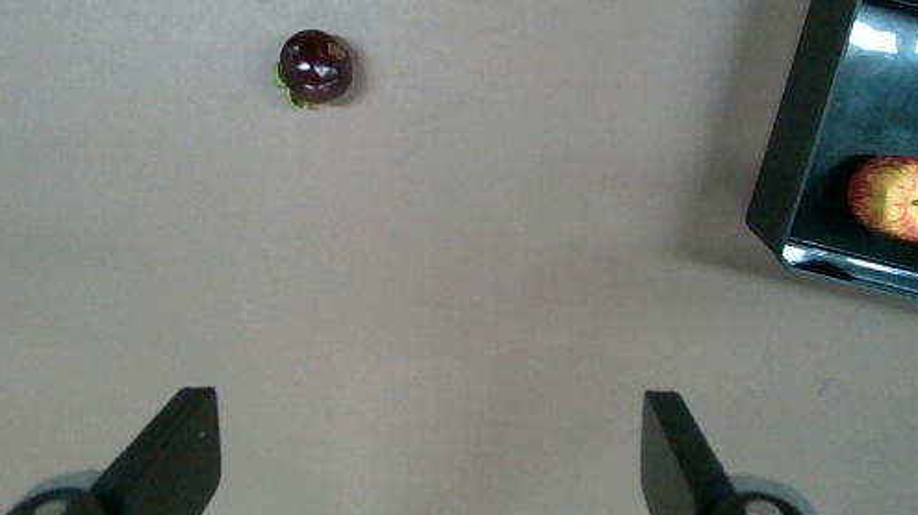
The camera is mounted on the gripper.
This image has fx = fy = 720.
Prompt: Checking: how far is the small dark round fruit from my camera right now?
Response: 0.571 metres.

Prompt: Give your best guess for how wide the small dark round fruit is.
Response: 0.059 metres.

Prompt: What depth would a depth sensor at the camera report for the apple at pixel (904,195)?
Response: 0.558 metres.

Prompt: Give an estimate of the distance between the small dark round fruit at pixel (314,69) and the apple at pixel (904,195).
Response: 0.474 metres.

